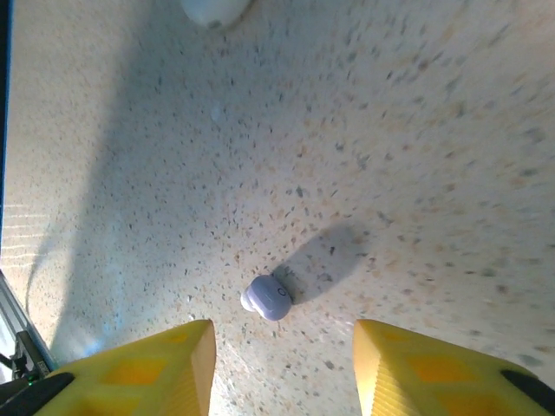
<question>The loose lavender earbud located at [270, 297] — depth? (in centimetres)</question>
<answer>approximately 14.5 centimetres</answer>
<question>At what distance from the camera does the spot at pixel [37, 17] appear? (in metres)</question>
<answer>approximately 0.381 metres</answer>
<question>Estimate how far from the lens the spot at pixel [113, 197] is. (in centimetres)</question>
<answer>approximately 26.7 centimetres</answer>
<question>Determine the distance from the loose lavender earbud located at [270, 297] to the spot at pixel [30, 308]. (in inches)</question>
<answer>approximately 16.4 inches</answer>
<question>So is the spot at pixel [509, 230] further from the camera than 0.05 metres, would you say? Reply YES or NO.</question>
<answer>YES</answer>
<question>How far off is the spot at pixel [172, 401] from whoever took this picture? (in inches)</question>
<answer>approximately 2.4 inches</answer>
